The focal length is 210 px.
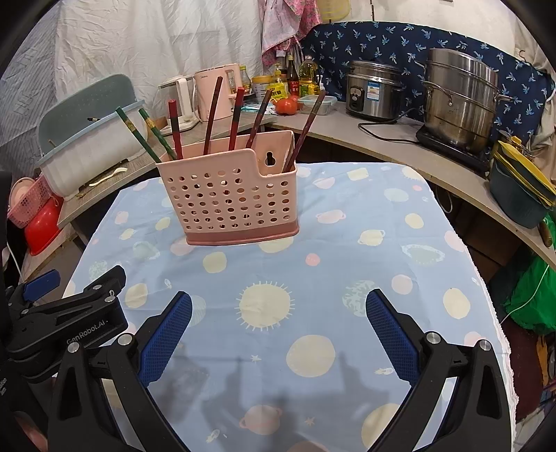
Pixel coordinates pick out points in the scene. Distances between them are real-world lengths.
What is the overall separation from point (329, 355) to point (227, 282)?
16.0cm

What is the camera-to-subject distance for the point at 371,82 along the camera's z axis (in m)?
0.619

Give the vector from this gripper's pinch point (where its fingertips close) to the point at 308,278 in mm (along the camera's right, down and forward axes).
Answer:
(36, 21, 144)

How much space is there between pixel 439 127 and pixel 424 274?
1.843ft

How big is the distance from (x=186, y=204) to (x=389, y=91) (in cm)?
83.2

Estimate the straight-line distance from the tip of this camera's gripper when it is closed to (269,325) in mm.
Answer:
124

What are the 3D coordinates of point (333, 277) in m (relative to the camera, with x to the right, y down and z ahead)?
(0.070, 0.056, 0.269)

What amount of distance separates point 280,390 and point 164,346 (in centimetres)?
15.6

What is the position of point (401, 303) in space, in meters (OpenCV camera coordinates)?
(0.148, 0.085, 0.223)

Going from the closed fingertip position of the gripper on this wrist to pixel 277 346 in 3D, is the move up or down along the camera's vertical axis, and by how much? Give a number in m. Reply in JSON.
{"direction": "down", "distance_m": 0.086}

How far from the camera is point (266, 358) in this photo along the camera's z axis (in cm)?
20.3

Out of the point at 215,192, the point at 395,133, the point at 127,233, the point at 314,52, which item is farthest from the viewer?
the point at 314,52

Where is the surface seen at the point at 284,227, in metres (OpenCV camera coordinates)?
(0.008, -0.010, 0.323)

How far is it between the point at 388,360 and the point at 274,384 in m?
0.122

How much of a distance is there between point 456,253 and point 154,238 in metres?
0.514

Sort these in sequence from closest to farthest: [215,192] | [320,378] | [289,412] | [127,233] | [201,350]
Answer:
[289,412], [320,378], [201,350], [215,192], [127,233]

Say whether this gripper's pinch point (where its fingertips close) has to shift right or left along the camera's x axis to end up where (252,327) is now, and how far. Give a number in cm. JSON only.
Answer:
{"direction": "left", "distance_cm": 3.2}

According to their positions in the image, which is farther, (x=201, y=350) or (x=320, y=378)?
(x=201, y=350)

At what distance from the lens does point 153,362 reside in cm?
6.4

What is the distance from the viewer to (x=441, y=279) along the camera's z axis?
0.231m

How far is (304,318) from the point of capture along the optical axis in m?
0.235

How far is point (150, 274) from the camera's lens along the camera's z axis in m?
0.293

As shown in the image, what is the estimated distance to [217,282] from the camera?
0.280 meters

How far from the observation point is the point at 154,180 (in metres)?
0.483

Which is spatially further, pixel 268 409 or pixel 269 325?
pixel 269 325

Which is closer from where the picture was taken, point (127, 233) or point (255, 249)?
point (255, 249)

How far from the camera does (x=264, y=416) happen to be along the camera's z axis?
0.507 ft
